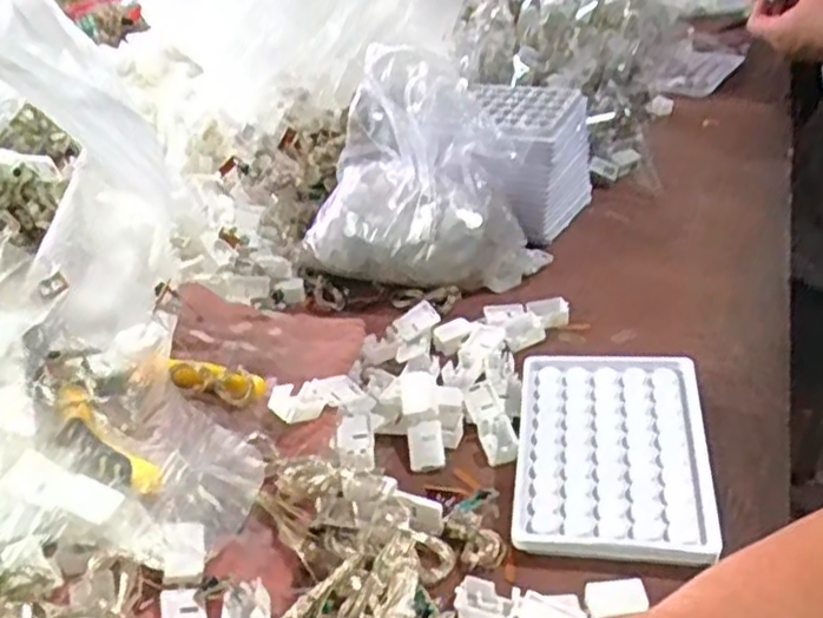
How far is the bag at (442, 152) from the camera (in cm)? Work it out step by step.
Opposite edges: (300, 257), (552, 257)
Real size: about 17.6 cm
Size in pixels = 552 - 300 = 252 px
Focal length: about 810 px
Depth = focal length * real size / size in pixels = 810 * 17.6 / 252 = 56.6 cm
